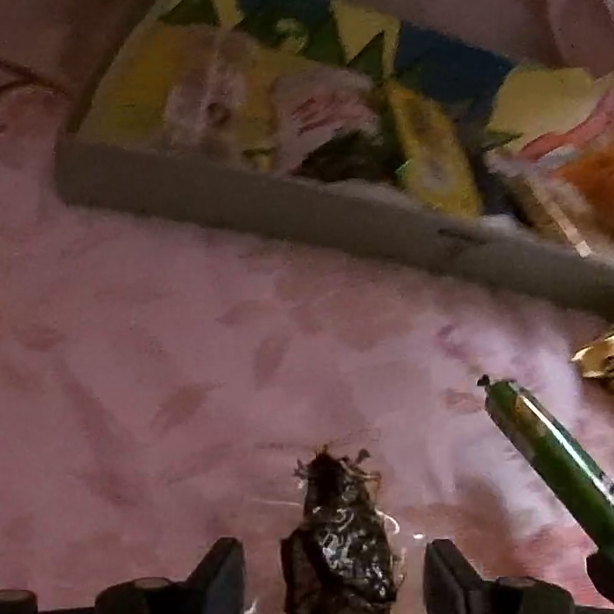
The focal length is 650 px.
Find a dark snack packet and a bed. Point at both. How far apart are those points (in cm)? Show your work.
Dark snack packet: pixel (340, 593), depth ≈ 14.6 cm
Bed: pixel (25, 354), depth ≈ 21.1 cm
Gap in the image plane ≈ 12.7 cm
Depth gap = 21.1 - 14.6 = 6.5 cm
Total distance = √(gap in the image plane² + depth gap²) = √(12.7² + 6.5²) = 14.3 cm
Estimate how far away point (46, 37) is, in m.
0.322
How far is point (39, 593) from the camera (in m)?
0.168
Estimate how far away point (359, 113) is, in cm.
32.3
